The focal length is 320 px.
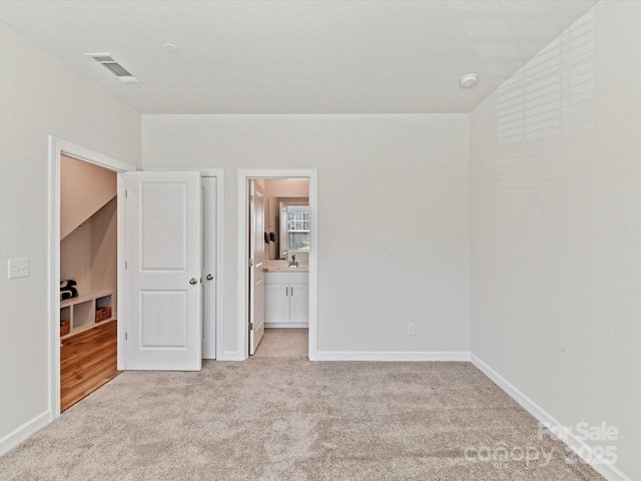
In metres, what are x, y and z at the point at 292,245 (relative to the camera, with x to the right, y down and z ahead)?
(-0.47, 0.08, 5.45)

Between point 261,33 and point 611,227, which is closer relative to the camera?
point 611,227

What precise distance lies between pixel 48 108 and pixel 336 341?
321 cm

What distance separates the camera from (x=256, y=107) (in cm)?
330

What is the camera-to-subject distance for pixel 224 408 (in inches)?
99.8

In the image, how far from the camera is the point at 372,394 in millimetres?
2744

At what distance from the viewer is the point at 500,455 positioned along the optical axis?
198 centimetres

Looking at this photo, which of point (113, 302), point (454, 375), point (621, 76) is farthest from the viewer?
point (113, 302)

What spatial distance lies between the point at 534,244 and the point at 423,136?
5.41ft

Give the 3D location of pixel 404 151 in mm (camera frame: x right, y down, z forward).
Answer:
(911, -965, 3502)

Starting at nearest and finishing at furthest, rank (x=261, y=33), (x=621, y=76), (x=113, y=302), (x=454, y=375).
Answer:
(x=621, y=76) → (x=261, y=33) → (x=454, y=375) → (x=113, y=302)

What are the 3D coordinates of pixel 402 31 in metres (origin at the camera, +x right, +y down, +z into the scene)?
(0.53, -1.36, 2.10)

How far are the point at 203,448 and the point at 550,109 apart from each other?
326 centimetres

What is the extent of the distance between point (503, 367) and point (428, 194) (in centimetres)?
180

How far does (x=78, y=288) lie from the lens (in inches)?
194

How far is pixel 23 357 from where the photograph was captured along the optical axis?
217 centimetres

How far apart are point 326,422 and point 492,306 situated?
187 cm

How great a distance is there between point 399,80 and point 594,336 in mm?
2310

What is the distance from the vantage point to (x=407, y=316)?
3.51 m

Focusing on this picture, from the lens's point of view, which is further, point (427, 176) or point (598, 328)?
point (427, 176)

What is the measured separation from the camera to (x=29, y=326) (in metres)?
2.21

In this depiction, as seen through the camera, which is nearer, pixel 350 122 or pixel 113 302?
pixel 350 122

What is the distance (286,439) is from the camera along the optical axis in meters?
2.13
